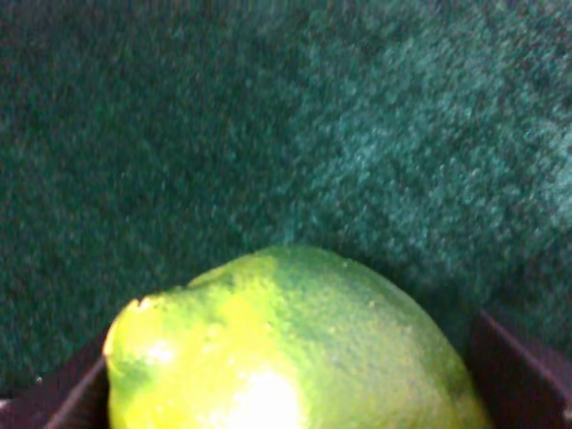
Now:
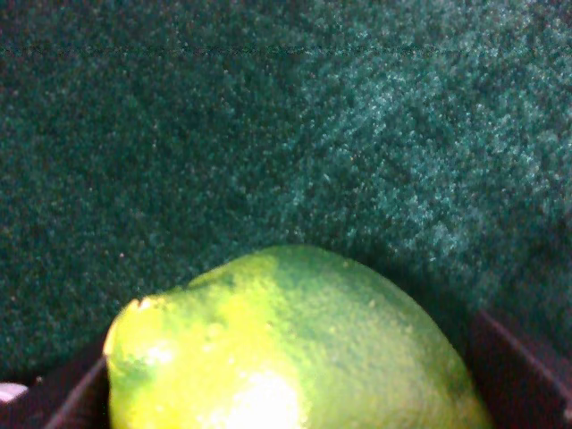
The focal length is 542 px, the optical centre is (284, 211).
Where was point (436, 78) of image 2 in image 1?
[415, 133]
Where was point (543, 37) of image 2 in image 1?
[513, 100]
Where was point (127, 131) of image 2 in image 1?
[139, 172]
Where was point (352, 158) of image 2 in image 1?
[338, 203]
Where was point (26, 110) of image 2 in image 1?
[49, 148]
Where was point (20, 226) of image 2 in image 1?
[40, 254]
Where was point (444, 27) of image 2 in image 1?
[425, 87]
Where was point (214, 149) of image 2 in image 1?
[215, 191]
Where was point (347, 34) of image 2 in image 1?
[338, 90]
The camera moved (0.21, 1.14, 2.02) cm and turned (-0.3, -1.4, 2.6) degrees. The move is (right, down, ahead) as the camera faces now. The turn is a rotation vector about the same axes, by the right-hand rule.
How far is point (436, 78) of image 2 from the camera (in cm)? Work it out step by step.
In image 1: (415, 133)
Lens distortion: small
With the camera's turn undone = (415, 133) rotated by (0.3, 1.4, -2.6) degrees = (425, 123)
Parallax in y = 123 - 78 = 45 px
Pixels from centre = 123 - 211 = -88 px
Depth = (focal length * move down - pixels from centre * move ahead) / parallax = (542 * 1.14 - (-88) * 2.02) / 45 = (617.88 - (-177.76)) / 45 = 795.64 / 45 = 17.7 cm
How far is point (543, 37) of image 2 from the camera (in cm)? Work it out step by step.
In image 1: (513, 100)
Lens distortion: small
With the camera's turn undone = (513, 100) rotated by (0.3, 1.4, -2.6) degrees = (524, 85)
Parallax in y = 85 - 37 = 48 px
Pixels from centre = 85 - 211 = -126 px
Depth = (focal length * move down - pixels from centre * move ahead) / parallax = (542 * 1.14 - (-126) * 2.02) / 48 = (617.88 - (-254.52)) / 48 = 872.4 / 48 = 18.2 cm
